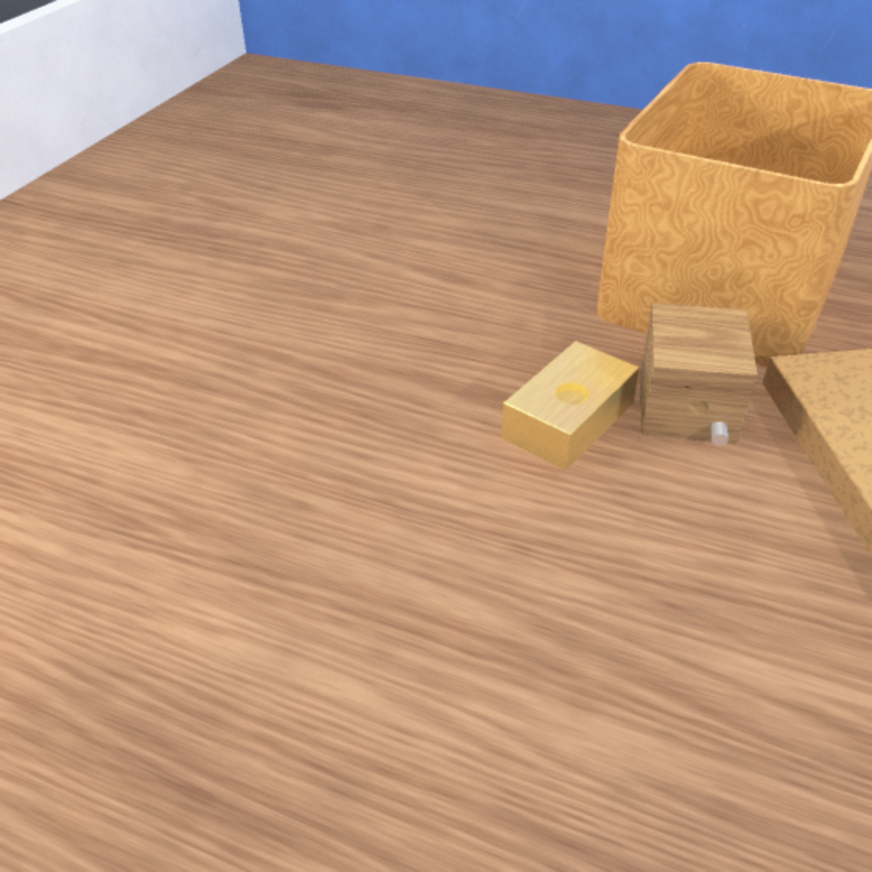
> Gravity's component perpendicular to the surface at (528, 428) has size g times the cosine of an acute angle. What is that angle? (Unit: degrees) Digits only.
90
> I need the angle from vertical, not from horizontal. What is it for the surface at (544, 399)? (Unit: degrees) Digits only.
90
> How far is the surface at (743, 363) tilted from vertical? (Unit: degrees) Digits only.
90
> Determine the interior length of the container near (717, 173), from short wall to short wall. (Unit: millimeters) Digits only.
172
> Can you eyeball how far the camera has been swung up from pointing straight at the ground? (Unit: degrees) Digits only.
49
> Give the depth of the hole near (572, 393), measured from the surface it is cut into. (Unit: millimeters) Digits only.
7
